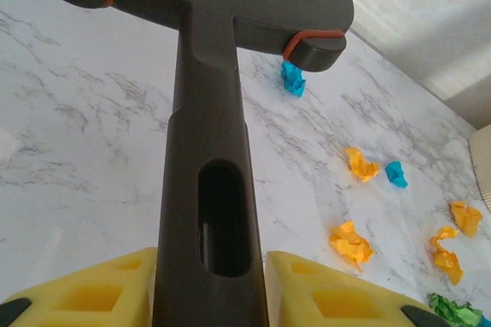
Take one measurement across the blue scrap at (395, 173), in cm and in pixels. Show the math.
Real span ≈ 3.3 cm
Endpoints: (391, 162), (400, 187)
Span in the image = √((400 − 391)² + (187 − 162)²) = 27 px
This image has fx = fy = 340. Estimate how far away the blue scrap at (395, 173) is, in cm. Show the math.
Depth = focal length × real span ÷ span in the image = 340 × 3.3 ÷ 27 = 41.6 cm
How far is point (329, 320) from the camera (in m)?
0.061
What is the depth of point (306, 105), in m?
0.404
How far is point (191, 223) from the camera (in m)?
0.072
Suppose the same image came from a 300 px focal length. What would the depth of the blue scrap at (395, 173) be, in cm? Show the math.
Depth = focal length × real span ÷ span in the image = 300 × 3.3 ÷ 27 = 36.7 cm
